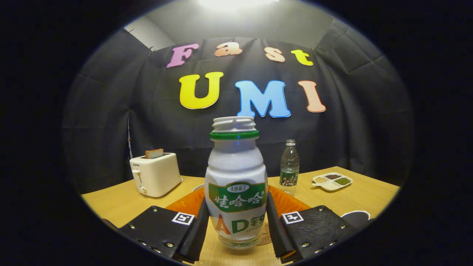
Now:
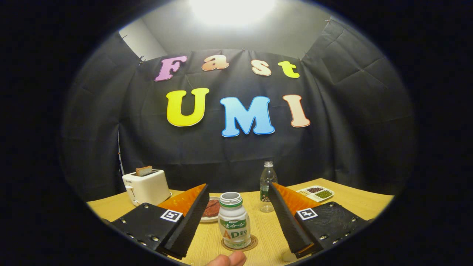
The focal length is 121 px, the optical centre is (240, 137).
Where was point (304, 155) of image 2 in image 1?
[320, 141]
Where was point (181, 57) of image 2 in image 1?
[193, 44]
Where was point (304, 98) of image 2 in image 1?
[319, 84]
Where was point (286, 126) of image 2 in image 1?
[302, 111]
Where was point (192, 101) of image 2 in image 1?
[206, 84]
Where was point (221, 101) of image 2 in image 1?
[236, 84]
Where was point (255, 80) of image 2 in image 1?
[269, 66]
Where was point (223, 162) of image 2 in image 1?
hidden
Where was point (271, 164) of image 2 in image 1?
[293, 143]
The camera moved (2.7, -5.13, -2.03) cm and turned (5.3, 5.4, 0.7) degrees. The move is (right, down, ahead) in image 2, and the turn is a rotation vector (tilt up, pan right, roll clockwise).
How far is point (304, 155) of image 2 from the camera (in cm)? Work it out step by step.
In image 1: (320, 141)
Lens distortion: too large to triangulate
Depth ≈ 78.9 cm
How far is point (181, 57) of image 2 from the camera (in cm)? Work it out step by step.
In image 1: (193, 44)
Lens distortion: too large to triangulate
Depth ≈ 80.3 cm
